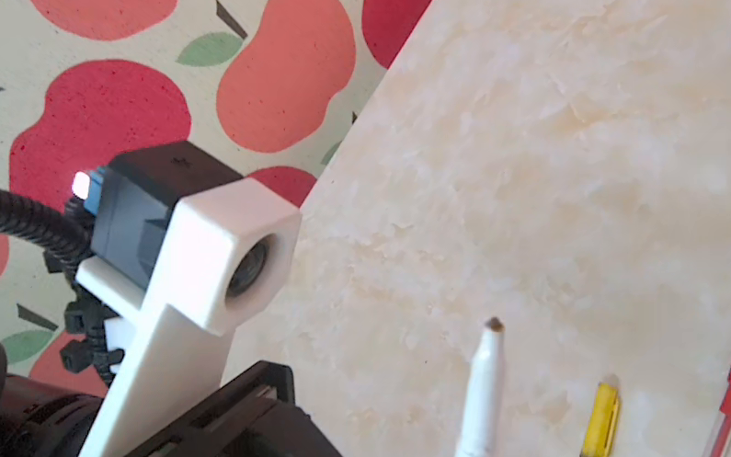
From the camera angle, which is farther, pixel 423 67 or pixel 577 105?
pixel 423 67

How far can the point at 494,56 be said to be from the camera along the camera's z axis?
1.836ft

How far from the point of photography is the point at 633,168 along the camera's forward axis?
415 mm

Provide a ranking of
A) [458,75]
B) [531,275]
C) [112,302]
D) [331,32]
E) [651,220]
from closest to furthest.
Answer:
1. [112,302]
2. [651,220]
3. [531,275]
4. [458,75]
5. [331,32]

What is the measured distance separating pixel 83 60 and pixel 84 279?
1.560 ft

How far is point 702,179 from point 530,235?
0.123 metres

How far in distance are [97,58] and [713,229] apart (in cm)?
52.9

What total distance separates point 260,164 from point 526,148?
329 mm

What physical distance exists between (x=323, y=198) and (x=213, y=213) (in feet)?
1.698

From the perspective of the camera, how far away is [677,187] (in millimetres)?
388

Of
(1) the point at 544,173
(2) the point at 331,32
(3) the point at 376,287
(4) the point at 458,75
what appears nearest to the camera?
(1) the point at 544,173

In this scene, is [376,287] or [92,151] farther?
[92,151]

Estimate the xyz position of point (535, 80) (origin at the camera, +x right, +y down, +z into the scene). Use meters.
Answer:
(0.147, -0.119, 0.512)

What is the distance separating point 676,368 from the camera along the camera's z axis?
0.347 m

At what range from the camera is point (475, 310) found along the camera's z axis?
460mm

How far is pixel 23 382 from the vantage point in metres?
0.195

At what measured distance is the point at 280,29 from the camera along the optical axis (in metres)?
0.661

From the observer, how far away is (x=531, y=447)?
38.8 cm

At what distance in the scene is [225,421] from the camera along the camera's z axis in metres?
0.187

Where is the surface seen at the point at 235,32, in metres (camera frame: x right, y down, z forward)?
(-0.131, -0.191, 0.636)

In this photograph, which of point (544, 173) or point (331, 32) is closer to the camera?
point (544, 173)

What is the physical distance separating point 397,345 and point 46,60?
389 millimetres

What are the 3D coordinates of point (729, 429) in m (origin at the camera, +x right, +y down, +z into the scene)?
(0.191, 0.097, 0.315)
